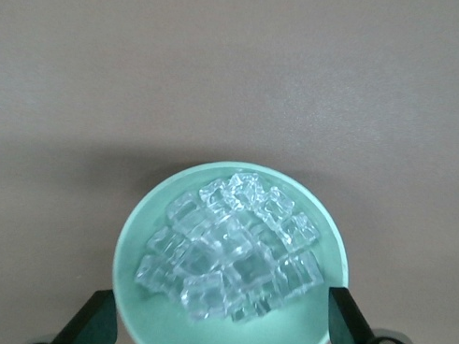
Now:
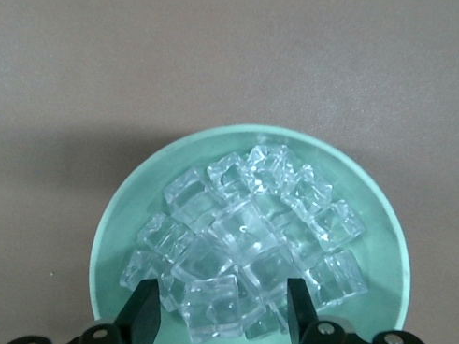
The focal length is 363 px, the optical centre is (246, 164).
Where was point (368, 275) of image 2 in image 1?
[324, 269]
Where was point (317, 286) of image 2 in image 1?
[286, 279]
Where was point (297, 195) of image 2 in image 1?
[267, 211]
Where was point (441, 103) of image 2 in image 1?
[381, 134]
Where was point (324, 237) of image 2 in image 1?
[288, 241]
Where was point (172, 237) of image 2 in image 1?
[173, 244]
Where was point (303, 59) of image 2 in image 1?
[272, 103]
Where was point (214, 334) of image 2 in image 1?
[206, 315]
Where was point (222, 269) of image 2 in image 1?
[212, 268]
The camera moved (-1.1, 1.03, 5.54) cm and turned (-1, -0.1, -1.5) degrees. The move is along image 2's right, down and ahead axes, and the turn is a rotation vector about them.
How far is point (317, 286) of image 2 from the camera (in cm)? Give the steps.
In image 1: (286, 279)
Lens distortion: small
Corrected for the turn = (286, 279) rotated by (1, 0.1, 1.5) degrees = (283, 273)
Parallax in x = 283 - 317 = -34 px
Pixels from centre = 283 - 246 = 37 px
Depth = (focal length * move right - pixels from centre * move ahead) / parallax = (363 * (-1.1) - 37 * 5.54) / (-34) = (-399.3 - 204.98) / (-34) = -604.28 / (-34) = 17.8 cm
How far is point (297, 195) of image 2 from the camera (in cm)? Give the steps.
In image 1: (267, 211)
Lens distortion: small
Corrected for the turn = (267, 211) rotated by (1, 0.1, 1.5) degrees = (266, 205)
Parallax in x = 266 - 297 = -31 px
Pixels from centre = 266 - 246 = 20 px
Depth = (focal length * move right - pixels from centre * move ahead) / parallax = (363 * (-1.1) - 20 * 5.54) / (-31) = (-399.3 - 110.8) / (-31) = -510.1 / (-31) = 16.5 cm
